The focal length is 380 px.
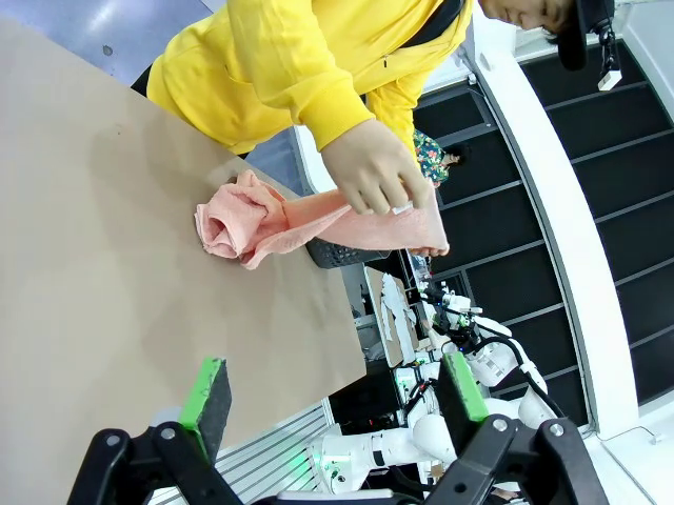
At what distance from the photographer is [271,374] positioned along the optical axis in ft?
2.32

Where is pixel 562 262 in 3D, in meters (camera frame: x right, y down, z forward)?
(2.627, 0.045, 3.915)

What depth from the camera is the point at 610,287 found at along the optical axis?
3643 millimetres

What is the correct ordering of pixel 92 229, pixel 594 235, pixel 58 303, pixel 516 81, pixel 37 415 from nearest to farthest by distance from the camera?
pixel 37 415
pixel 58 303
pixel 92 229
pixel 594 235
pixel 516 81

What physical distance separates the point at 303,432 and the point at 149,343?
2.279 feet

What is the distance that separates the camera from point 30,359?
0.925 ft

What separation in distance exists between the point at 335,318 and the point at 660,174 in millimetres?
4752

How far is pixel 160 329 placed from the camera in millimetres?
480

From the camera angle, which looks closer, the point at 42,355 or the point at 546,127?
the point at 42,355

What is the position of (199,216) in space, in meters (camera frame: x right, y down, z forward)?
(-0.240, -0.074, 0.638)

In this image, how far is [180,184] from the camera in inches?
24.35

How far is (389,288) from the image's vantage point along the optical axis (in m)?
2.53

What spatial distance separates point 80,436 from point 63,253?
0.673 feet

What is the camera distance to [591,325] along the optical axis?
369.3 centimetres

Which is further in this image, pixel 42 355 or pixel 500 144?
pixel 500 144

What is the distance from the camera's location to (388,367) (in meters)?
2.02

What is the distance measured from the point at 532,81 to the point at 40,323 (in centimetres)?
532.9

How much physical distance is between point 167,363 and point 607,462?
14.374 feet

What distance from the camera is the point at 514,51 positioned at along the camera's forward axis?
4050mm

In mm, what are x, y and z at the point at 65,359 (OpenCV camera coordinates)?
(-287, 107, 324)

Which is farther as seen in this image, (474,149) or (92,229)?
(474,149)

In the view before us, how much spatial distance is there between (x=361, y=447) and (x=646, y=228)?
14.676 feet

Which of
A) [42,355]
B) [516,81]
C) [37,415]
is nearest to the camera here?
[37,415]
